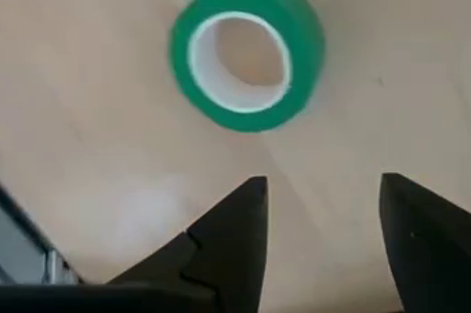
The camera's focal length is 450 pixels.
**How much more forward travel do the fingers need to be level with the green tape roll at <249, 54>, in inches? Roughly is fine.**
4

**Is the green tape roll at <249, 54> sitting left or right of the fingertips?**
left

